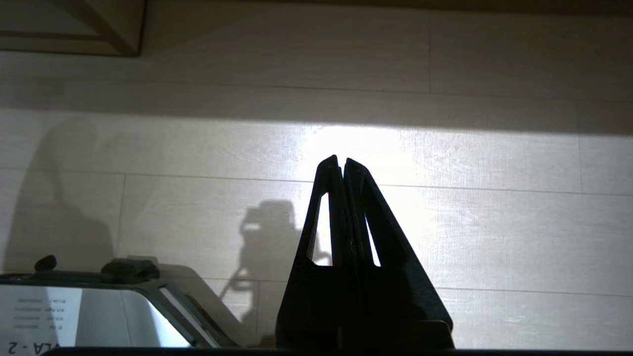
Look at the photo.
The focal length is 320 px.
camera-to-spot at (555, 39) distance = 65.0 cm
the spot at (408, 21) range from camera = 65.8 cm
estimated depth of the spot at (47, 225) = 61.1 cm
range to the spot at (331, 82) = 64.3 cm
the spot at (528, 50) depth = 64.7 cm
